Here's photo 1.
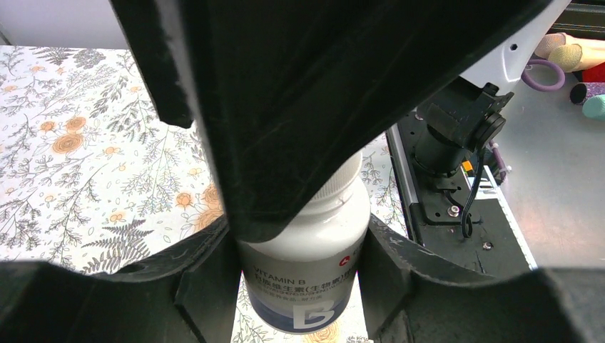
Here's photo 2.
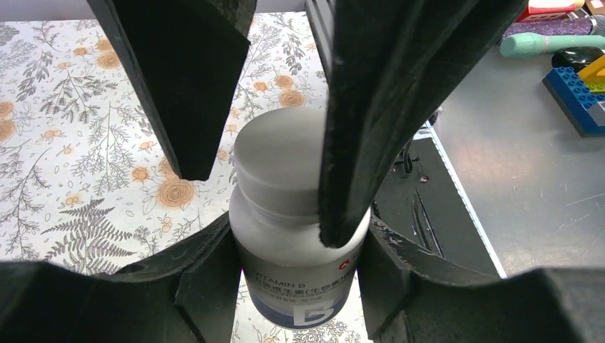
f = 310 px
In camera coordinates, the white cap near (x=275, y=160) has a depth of 8.6 cm.
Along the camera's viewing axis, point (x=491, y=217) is 39.8 cm out.
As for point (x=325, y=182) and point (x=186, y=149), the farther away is point (x=186, y=149).
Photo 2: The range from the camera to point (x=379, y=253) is 9.5 cm.
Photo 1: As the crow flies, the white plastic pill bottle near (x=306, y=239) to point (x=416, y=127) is 42.9 cm.
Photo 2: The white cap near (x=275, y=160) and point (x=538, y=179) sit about 49.3 cm from each other.
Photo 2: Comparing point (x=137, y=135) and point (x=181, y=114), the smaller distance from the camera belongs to point (x=181, y=114).
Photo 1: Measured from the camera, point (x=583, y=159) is 45.7 cm away.
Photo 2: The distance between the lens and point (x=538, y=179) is 43.7 cm.
